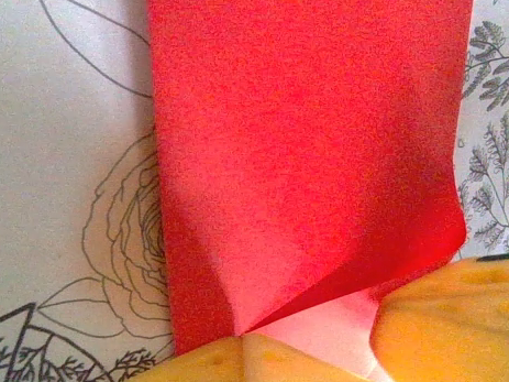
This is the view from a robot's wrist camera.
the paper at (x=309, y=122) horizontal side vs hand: right
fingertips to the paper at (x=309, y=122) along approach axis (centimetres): 1.8
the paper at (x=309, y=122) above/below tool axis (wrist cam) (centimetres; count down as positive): -4.7
